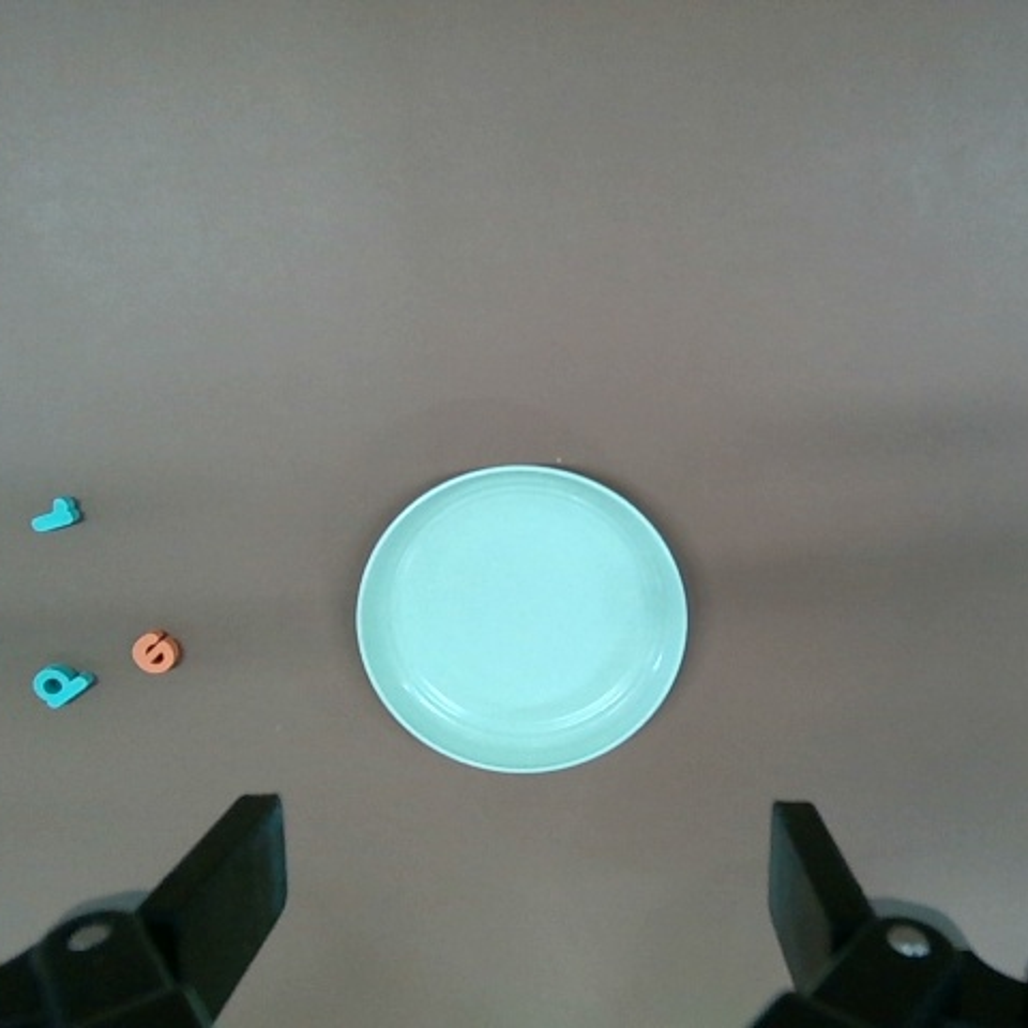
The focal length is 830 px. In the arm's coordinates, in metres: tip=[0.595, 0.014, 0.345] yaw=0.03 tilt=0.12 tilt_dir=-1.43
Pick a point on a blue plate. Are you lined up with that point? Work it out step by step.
Blue plate: at (521, 600)
Spot straight below the gripper: (557, 487)
Error right in the image: about -0.024 m
Error up in the image: about -0.071 m
Image right, in the arm's axes = (cos(yaw), sin(yaw)) = (cos(0.03), sin(0.03)) = (1.000, 0.030)
Image up, in the arm's axes = (-sin(yaw), cos(yaw)) = (-0.030, 1.000)
Move = error right * image right + error up * image up = -0.024 * (1.000, 0.030) + (-0.071) * (-0.030, 1.000) = (-0.022, -0.072) m
Goal = tip + move = (0.595, 0.014) + (-0.022, -0.072) = (0.573, -0.058) m
Distance to move = sqrt((-0.022)^2 + (-0.072)^2) = 0.075 m
Lined up (within 0.02 m)? 0.075 >= 0.02, so no
